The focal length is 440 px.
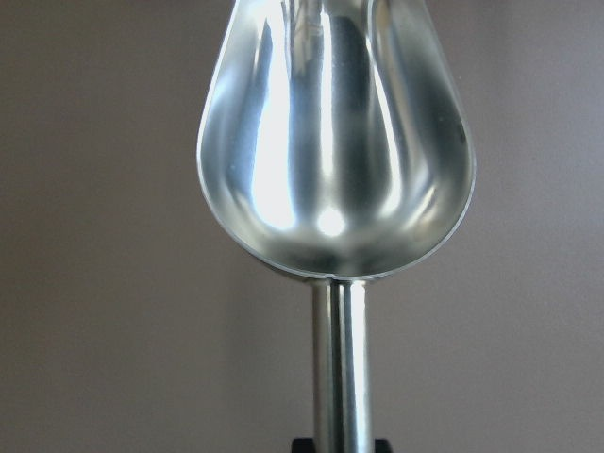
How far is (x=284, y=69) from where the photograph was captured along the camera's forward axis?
15.2cm

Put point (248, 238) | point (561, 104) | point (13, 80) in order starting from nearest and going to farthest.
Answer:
point (248, 238), point (13, 80), point (561, 104)

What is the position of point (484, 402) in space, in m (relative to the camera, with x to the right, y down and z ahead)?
(0.134, 0.131, 0.321)

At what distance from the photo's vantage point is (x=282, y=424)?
0.312 metres

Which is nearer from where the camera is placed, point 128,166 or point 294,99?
point 294,99

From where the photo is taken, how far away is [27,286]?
30.2 centimetres

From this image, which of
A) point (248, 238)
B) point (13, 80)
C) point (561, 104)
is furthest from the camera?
point (561, 104)

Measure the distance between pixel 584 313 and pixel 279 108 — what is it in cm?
30.1

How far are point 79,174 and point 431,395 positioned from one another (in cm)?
29.7

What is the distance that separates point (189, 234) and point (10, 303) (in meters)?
0.131

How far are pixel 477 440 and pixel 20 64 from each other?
0.422m

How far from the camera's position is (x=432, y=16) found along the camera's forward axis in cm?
31.8

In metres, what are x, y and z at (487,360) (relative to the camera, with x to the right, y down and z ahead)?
(0.136, 0.099, 0.321)

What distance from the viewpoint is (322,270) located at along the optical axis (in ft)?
0.420

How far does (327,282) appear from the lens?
12.1 cm

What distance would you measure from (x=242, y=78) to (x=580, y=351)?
0.322 metres

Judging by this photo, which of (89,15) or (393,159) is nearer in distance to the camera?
(393,159)

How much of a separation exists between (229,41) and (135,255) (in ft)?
0.638

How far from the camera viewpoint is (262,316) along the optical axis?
1.023 feet

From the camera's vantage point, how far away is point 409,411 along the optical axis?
31.8cm

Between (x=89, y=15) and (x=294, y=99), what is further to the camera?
(x=89, y=15)

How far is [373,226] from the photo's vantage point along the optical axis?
0.452 ft

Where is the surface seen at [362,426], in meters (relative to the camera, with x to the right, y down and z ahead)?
(0.015, 0.051, 0.110)
